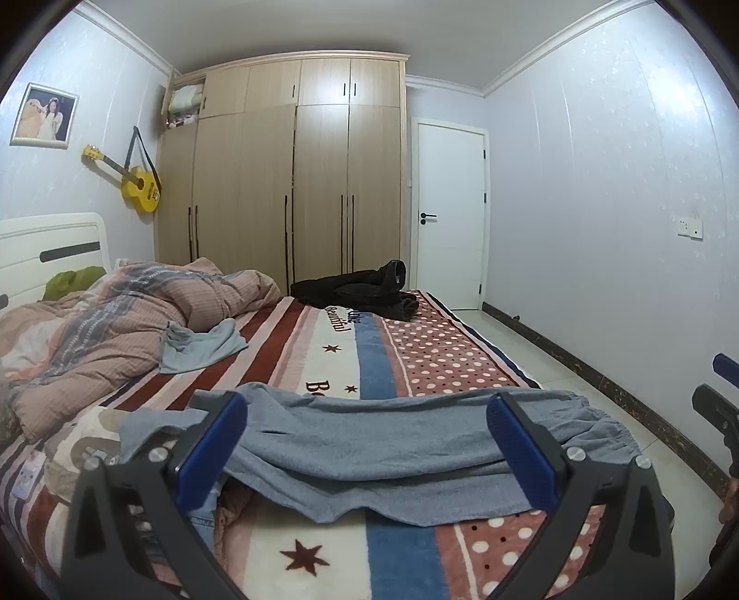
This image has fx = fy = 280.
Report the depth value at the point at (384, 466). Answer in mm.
335 mm
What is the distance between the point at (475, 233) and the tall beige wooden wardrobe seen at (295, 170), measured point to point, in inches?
75.2 in
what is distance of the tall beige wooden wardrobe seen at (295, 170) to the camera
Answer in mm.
1900 mm
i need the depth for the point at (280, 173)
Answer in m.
1.891 m
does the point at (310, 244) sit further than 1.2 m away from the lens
yep
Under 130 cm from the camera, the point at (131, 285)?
yep
